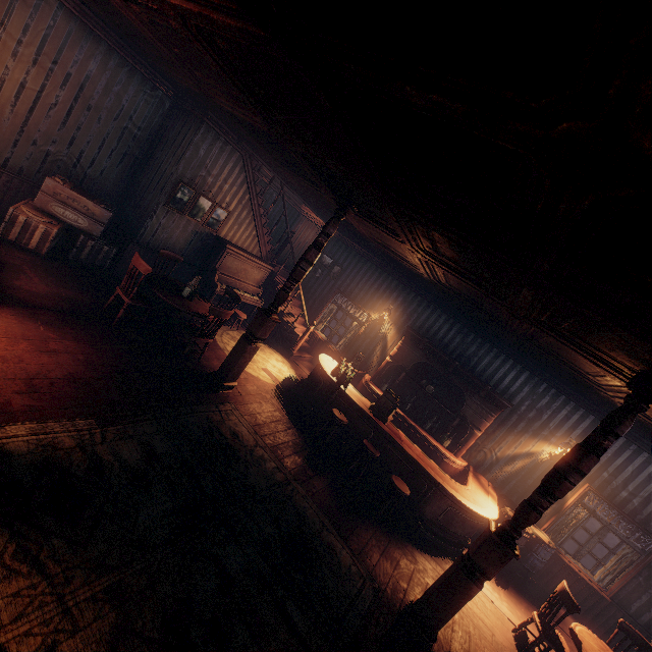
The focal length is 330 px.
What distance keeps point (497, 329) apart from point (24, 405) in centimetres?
762

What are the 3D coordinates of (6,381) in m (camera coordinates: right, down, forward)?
(-3.37, 0.59, 3.44)

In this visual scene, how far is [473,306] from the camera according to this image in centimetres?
630

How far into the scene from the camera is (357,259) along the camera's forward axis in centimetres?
1059

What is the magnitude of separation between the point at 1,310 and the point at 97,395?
5.76 feet

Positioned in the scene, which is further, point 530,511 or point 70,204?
point 70,204

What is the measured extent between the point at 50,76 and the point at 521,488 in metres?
12.7

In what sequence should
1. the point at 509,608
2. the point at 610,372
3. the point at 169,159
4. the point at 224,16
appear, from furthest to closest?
the point at 169,159 > the point at 509,608 > the point at 610,372 > the point at 224,16

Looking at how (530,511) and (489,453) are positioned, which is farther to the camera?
(489,453)

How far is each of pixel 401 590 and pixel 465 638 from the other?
108cm

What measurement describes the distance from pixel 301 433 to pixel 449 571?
10.7 feet

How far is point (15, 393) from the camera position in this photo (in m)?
3.38

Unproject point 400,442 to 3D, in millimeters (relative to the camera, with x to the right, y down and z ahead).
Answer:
(1485, 2313, 6465)

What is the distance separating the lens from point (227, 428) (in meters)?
5.03

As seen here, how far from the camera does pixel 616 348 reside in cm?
310

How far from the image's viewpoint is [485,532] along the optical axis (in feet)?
12.9

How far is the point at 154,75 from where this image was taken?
6.52 metres

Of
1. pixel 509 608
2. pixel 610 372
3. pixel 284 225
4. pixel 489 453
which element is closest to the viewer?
pixel 610 372

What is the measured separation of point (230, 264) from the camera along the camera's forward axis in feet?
28.0

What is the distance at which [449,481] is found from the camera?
20.9 ft

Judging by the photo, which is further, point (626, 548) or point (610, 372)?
point (626, 548)

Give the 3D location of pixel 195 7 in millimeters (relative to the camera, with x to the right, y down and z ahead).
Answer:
(-1018, -2476, 2535)

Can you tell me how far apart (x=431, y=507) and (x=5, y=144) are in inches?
395
